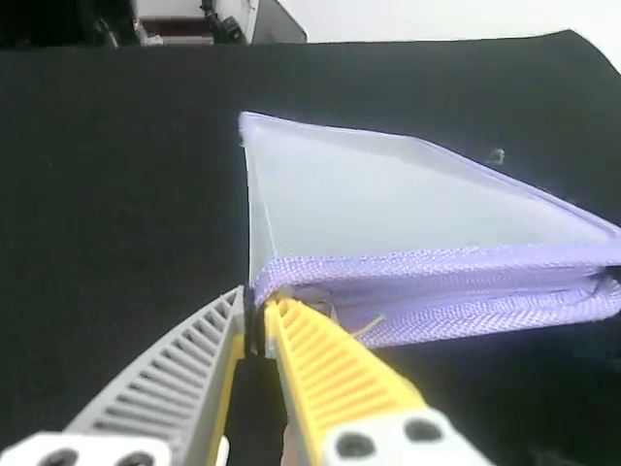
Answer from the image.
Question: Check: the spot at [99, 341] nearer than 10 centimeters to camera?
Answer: No.

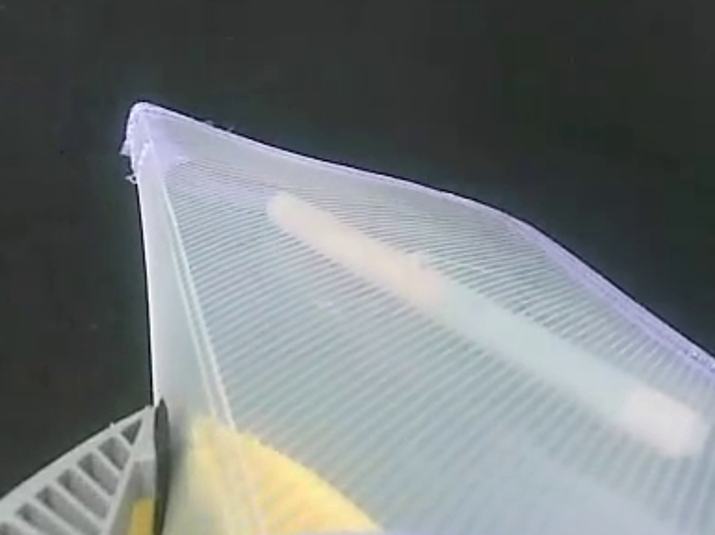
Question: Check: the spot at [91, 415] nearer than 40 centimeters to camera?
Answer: Yes.

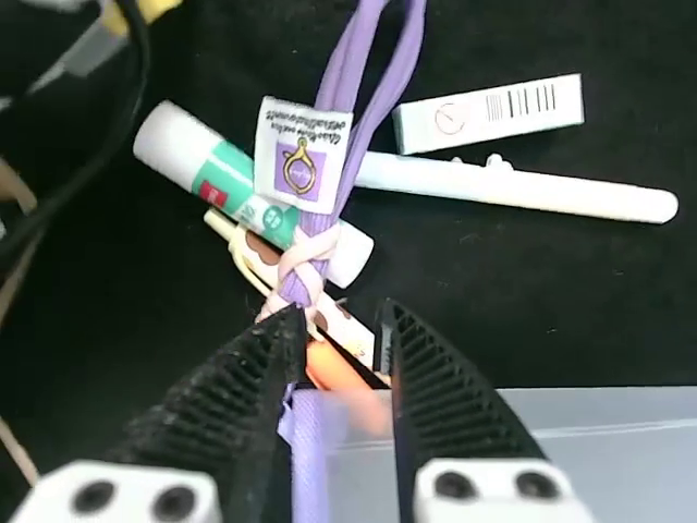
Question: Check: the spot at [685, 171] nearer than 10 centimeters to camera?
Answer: No.

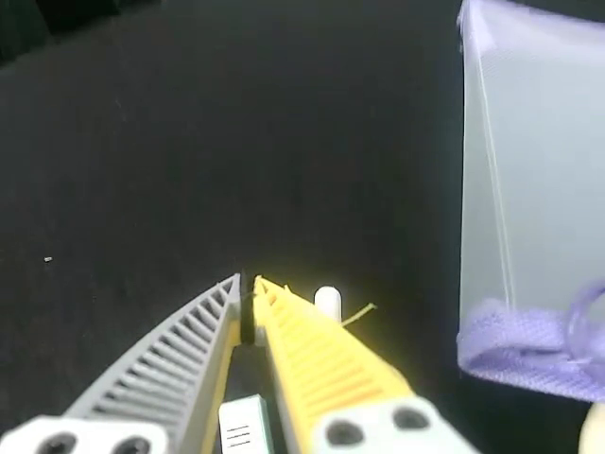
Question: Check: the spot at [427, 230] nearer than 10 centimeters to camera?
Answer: No.

